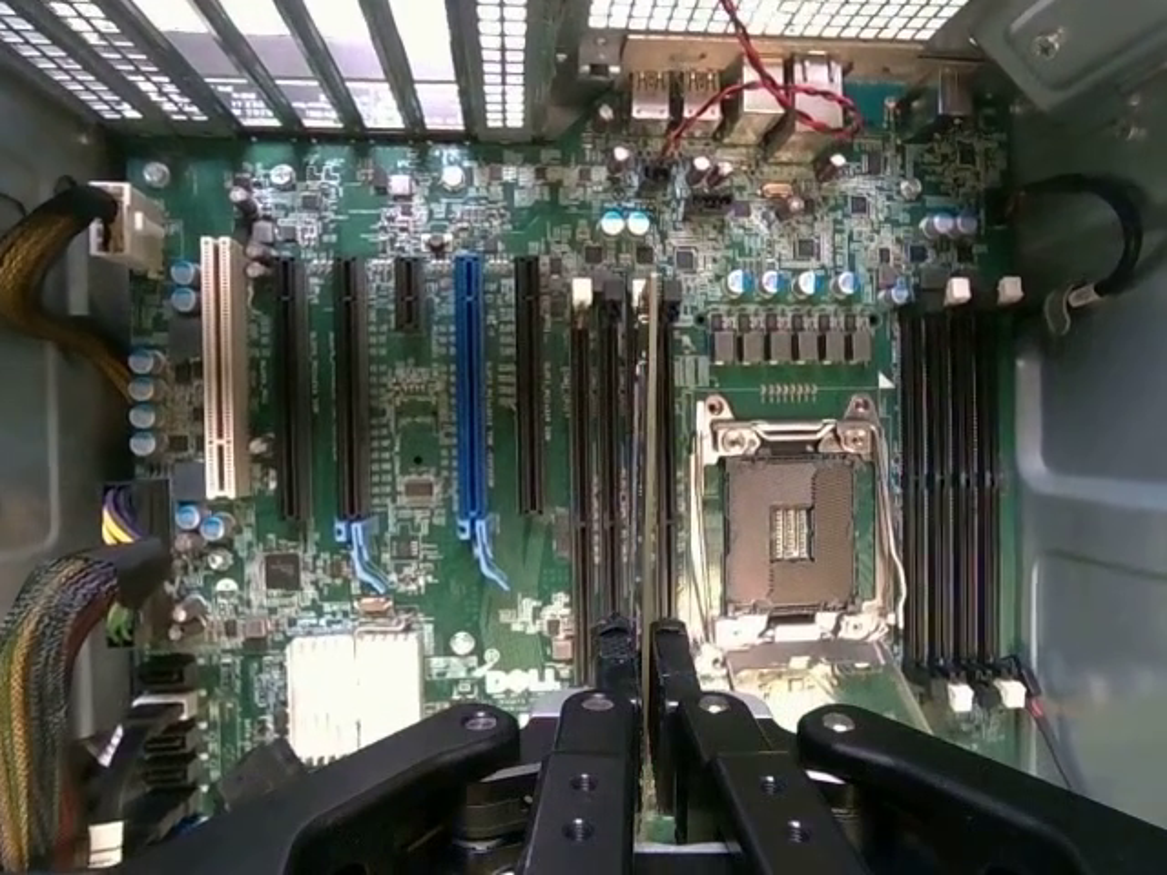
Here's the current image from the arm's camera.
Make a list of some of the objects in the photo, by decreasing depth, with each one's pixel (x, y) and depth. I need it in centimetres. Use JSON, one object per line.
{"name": "green motherboard", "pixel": [442, 502], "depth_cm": 25.5}
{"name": "black cable", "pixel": [1071, 777], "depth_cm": 25.2}
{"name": "red wire", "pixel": [783, 95], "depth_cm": 23.2}
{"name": "black cable", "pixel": [143, 722], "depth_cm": 22.7}
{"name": "black cable", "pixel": [1116, 194], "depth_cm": 22.3}
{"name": "multicolored cable bundle", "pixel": [119, 524], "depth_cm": 21.2}
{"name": "multicolored cable bundle", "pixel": [42, 237], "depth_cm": 17.7}
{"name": "red wire", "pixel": [86, 627], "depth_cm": 17.2}
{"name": "multicolored cable bundle", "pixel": [42, 635], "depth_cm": 16.5}

